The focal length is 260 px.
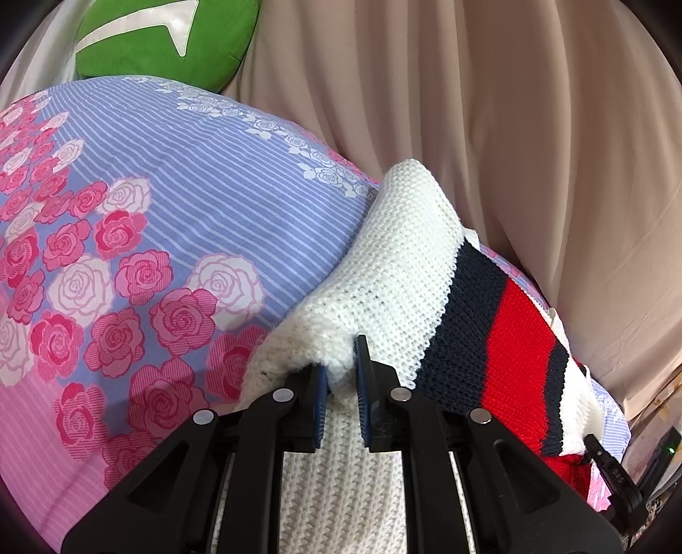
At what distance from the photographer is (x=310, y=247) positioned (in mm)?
143

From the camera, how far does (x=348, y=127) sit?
1.051ft

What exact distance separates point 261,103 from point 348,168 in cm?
24.7

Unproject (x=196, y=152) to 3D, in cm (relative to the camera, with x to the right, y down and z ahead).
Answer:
(-9.7, -8.6, 14.3)

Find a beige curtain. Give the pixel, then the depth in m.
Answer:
[511,127], 0.219 m

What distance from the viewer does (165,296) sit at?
0.095m

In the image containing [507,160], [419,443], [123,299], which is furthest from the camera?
[507,160]

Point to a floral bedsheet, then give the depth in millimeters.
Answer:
(149, 191), 114 millimeters

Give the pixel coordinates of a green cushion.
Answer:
(170, 38)

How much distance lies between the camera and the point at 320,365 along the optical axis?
0.307ft

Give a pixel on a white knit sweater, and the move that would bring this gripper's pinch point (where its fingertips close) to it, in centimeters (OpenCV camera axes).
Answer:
(383, 264), offset (2.3, -4.2, 0.3)

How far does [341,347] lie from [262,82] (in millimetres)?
410

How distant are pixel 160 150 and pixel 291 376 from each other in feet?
0.549

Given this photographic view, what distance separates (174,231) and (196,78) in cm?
34.4

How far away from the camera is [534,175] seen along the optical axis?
0.769 ft

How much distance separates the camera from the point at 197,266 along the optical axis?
0.108m

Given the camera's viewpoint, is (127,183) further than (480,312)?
No

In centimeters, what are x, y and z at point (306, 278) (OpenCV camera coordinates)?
(-1.7, 0.0, 13.2)

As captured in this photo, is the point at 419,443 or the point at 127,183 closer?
the point at 419,443

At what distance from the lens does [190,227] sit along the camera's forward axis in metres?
0.116

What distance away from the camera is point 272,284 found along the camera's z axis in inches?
4.79
